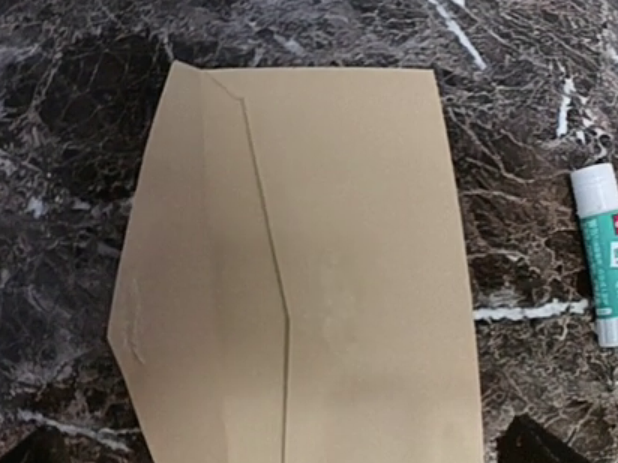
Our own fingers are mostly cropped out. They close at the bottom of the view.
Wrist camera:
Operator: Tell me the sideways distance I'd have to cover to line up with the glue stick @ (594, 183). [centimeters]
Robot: Roughly 15.2 cm right.
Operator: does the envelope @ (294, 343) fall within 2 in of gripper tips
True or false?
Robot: false
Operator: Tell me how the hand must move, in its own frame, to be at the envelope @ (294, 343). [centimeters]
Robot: It's 0.5 cm right, 5.0 cm down and 9.2 cm forward.
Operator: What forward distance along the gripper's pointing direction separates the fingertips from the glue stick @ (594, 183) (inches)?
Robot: Approximately 5.4 in.
